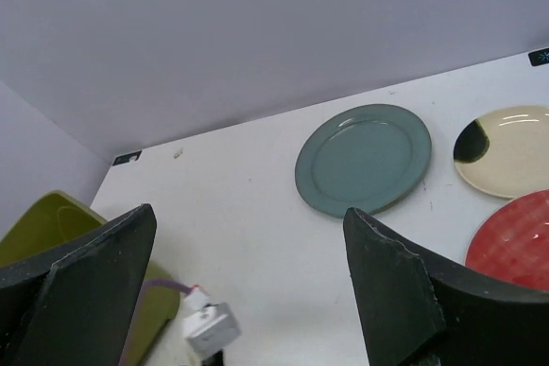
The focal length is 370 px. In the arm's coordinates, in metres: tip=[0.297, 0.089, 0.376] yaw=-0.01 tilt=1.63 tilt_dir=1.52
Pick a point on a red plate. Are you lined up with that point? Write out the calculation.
Red plate: pixel (519, 247)
Going straight down, the gripper lands: below the picture
Offset right in the picture ≈ 0.138 m
Offset up in the picture ≈ 0.130 m
Picture right, in the arm's axes = (cos(yaw), sin(yaw)) = (cos(-0.01), sin(-0.01)) = (1.000, -0.010)
Picture up, in the arm's axes = (-sin(yaw), cos(yaw)) = (0.010, 1.000)
Move = offset right · picture right + offset up · picture up = 0.138 · (1.000, -0.010) + 0.130 · (0.010, 1.000) = (0.139, 0.129) m
Target = tip + move = (0.297, 0.089) + (0.139, 0.129) = (0.436, 0.218) m
Length of the move = √(0.139² + 0.129²) = 0.190 m
Lined up (within 0.02 m)? 0.190 ≥ 0.02, so no
